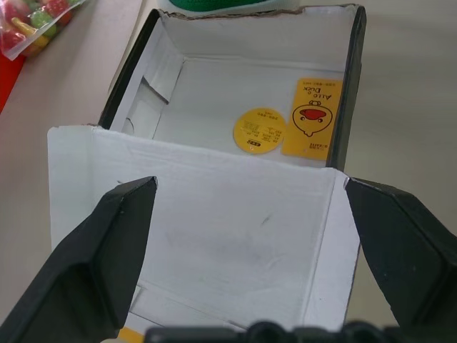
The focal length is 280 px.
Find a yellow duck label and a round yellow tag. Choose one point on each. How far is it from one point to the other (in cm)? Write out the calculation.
Yellow duck label: at (312, 118), depth ≈ 23.4 cm
Round yellow tag: at (260, 130), depth ≈ 24.2 cm
Offset across the image ≈ 4.3 cm
Depth offset = 24.2 - 23.4 = 0.8 cm
Total distance = √(offset across the image² + depth offset²) = √(4.3² + 0.8²) = 4.4 cm
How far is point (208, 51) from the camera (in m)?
0.27
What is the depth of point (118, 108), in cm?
21.5
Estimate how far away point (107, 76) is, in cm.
30.8
